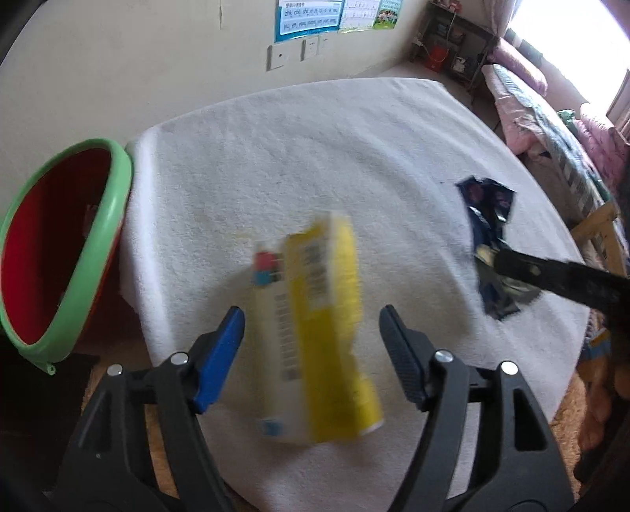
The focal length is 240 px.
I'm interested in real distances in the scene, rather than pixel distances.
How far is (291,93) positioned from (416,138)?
166 millimetres

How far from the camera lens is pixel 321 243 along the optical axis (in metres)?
0.119

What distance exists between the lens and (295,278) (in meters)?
0.120

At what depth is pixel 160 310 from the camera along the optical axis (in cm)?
12.9

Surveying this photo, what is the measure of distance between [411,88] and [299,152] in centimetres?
28.2

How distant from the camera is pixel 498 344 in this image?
149mm

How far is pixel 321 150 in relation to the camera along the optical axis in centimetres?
21.7

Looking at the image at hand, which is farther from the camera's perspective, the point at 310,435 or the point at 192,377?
the point at 310,435

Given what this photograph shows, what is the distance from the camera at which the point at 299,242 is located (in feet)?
0.415

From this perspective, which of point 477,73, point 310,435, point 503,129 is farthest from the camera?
point 477,73

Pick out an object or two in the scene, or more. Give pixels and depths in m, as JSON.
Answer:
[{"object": "white-clothed table", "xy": [315, 157], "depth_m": 0.211}, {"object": "green-rimmed red bin", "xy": [114, 196], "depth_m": 0.132}, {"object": "yellow carton", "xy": [323, 327], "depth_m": 0.105}]

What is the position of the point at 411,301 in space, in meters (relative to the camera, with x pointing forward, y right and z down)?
(0.160, 0.069, 0.038)

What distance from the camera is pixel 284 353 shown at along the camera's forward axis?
0.109 m

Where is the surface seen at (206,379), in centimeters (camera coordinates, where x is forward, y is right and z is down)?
(6.6, -3.5, 4.3)

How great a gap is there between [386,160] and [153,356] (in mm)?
253

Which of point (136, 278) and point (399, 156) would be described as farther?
point (399, 156)

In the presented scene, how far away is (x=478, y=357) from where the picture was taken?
0.472ft

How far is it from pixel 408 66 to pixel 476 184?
2168 mm
